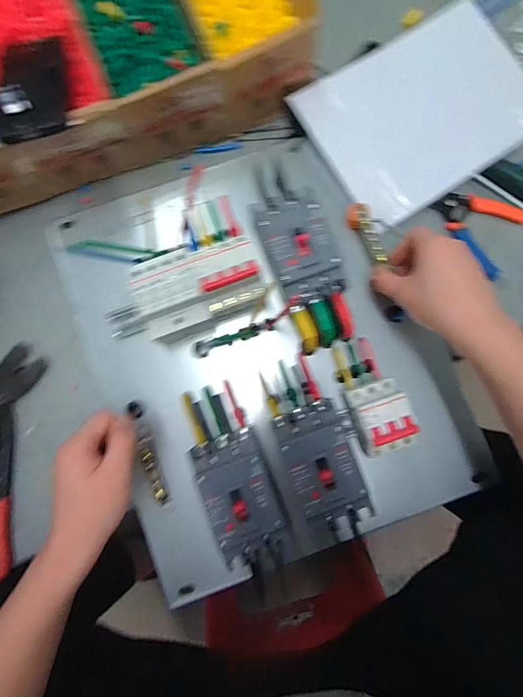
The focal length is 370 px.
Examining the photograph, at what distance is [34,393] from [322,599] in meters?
0.588

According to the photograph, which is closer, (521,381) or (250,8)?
(521,381)

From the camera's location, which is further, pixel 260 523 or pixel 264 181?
pixel 264 181

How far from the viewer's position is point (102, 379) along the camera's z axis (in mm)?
471

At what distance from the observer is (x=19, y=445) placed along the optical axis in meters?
0.461

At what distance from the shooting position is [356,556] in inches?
32.04

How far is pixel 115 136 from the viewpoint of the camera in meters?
0.429

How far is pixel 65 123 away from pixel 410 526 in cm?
100.6

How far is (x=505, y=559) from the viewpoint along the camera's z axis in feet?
1.669

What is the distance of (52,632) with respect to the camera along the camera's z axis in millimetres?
323

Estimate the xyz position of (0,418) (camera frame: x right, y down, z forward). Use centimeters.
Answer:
(-31.9, 8.5, 45.6)

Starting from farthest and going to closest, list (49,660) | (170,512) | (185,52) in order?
(185,52), (170,512), (49,660)

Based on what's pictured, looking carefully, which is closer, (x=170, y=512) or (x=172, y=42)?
(x=170, y=512)

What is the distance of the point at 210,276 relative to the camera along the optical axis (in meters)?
0.410

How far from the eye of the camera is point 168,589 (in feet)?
1.440

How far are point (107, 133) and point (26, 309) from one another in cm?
24.2

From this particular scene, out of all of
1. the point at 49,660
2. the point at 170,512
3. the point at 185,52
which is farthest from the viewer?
the point at 185,52

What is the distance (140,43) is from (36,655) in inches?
26.93

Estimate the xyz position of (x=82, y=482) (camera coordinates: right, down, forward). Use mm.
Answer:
(-158, 118, 329)

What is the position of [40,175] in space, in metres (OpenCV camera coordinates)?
(-0.267, -0.210, 0.450)

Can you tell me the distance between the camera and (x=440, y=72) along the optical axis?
1.677 ft

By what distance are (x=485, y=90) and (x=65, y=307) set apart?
0.628 m

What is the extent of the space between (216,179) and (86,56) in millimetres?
191
